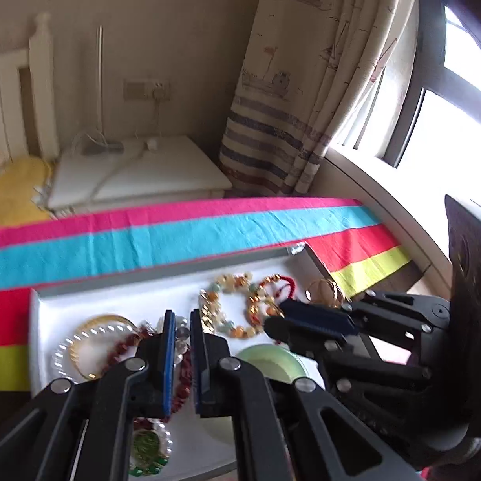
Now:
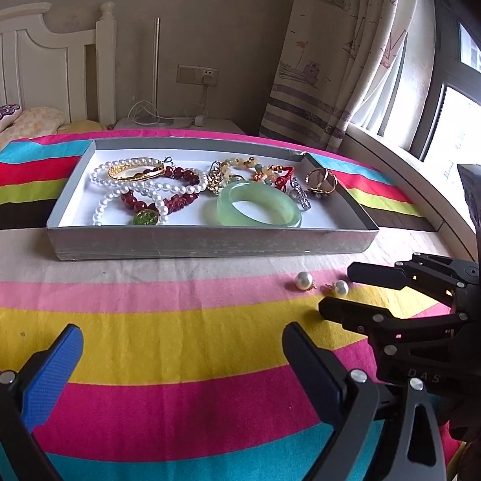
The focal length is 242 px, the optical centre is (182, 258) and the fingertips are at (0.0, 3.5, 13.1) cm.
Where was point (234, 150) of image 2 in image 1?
[220, 266]
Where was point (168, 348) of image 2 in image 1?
out of view
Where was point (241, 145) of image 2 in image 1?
[229, 259]
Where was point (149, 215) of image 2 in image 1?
[148, 438]
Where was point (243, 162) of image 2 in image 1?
[232, 280]
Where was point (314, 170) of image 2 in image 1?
[319, 282]
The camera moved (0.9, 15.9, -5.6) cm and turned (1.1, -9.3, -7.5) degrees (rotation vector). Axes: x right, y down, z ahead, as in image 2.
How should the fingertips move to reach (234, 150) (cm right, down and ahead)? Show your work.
Same point in image 1: (220, 266)
Lens distortion: too large to triangulate
Depth ≈ 28.5 cm
Right of the camera ≈ 6.6 cm
Down from the camera ≈ -13.9 cm
From the fingertips = (right, down, depth) − fingertips = (6.6, -13.9, 28.5) − (0.0, 3.5, 13.1) = (6.6, -17.4, 15.4) cm
Would closing now pinch that exact spot? no
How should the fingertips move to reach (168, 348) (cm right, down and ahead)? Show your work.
Same point in image 1: out of view, so can't triangulate
Depth ≈ 13.1 cm
Right of the camera ≈ -0.8 cm
Down from the camera ≈ 5.1 cm
From the fingertips = (right, down, depth) − fingertips = (-0.8, 5.1, 13.1) − (0.0, 3.5, 13.1) = (-0.8, 1.6, 0.0) cm
Would closing now pinch that exact spot? maybe
